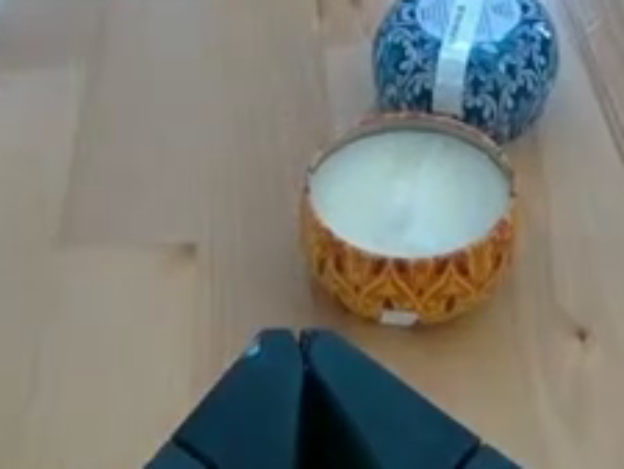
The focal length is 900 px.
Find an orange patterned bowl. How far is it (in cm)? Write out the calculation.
Location: (406, 212)
Endpoints: (300, 219), (514, 219)
Span in the image = 514 - 300 = 214 px
Actual span ~ 5.9 cm
Depth = focal length * actual span / span in the image = 900 * 5.9 / 214 = 24.8 cm
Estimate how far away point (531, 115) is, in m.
0.300
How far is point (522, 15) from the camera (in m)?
0.295
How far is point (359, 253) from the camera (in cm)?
24.5
